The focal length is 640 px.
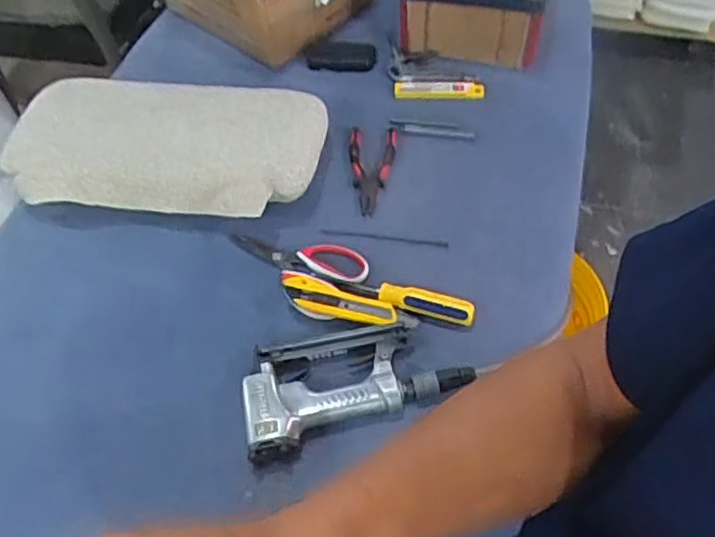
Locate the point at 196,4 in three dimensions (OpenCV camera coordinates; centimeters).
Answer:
(-27.4, -44.8, 108.6)

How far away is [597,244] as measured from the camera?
5.476 ft

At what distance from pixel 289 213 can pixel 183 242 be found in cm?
14.6

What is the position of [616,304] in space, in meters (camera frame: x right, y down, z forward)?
(0.146, 0.020, 0.361)

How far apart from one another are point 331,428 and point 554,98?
613mm

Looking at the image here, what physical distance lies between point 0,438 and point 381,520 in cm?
61.3

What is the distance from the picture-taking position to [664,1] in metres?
1.745

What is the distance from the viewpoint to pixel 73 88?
97.3 centimetres

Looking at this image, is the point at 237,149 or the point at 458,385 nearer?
the point at 458,385

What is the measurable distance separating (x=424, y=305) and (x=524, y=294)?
125 millimetres

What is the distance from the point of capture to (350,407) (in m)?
0.686

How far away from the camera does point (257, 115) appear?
2.836 feet

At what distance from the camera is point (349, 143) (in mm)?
893

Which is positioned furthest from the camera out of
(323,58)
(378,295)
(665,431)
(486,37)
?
(323,58)

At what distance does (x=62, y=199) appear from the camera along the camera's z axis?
86.6cm

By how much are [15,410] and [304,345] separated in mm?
348

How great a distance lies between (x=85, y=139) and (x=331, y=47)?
0.390m

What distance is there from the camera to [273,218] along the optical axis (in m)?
0.829

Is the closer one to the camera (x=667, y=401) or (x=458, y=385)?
(x=667, y=401)

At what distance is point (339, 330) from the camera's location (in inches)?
29.15

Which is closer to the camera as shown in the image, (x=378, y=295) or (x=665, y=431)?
(x=665, y=431)

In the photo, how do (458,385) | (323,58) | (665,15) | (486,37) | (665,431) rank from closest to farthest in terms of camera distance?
(665,431), (458,385), (486,37), (323,58), (665,15)

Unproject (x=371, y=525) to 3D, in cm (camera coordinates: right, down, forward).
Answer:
(0.6, 11.3, 28.1)
